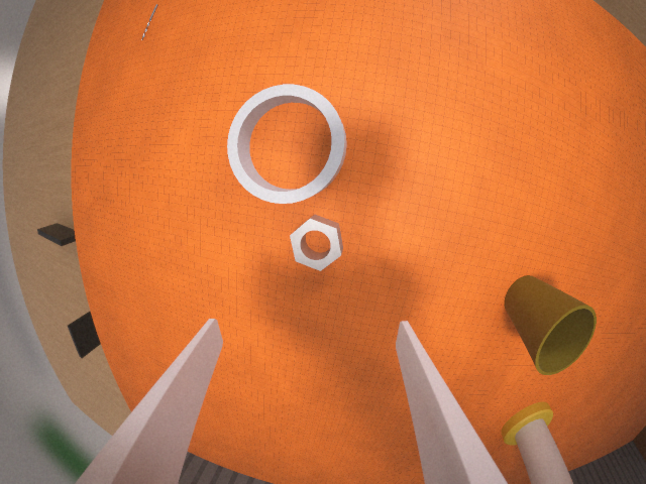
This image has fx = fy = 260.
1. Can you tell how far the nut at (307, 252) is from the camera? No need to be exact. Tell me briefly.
About 222 mm.
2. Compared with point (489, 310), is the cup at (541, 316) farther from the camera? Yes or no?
no
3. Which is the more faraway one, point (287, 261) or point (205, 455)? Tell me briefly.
The farther one is point (205, 455).
